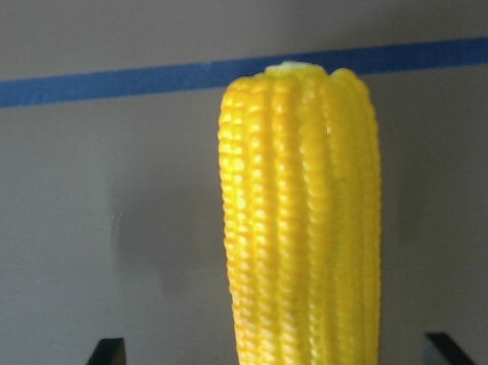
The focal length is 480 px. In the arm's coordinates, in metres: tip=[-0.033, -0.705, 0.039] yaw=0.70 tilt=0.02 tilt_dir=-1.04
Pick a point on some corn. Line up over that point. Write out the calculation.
Corn: at (299, 155)
Where the gripper would land: (269, 346)
Gap right in the picture ≈ 0.007 m
Gap up in the picture ≈ 0.064 m
Picture right, in the arm's axes = (cos(yaw), sin(yaw)) = (cos(0.70), sin(0.70)) = (0.765, 0.644)
Picture up, in the arm's axes = (-sin(yaw), cos(yaw)) = (-0.644, 0.765)
Move = gap right · picture right + gap up · picture up = 0.007 · (0.765, 0.644) + 0.064 · (-0.644, 0.765) = (-0.036, 0.053) m
Target = tip + move = (-0.033, -0.705) + (-0.036, 0.053) = (-0.069, -0.652) m
Distance to move = √((-0.036)² + 0.053²) = 0.064 m
Lined up before moving (within 0.02 m)? 0.064 ≥ 0.02, so no
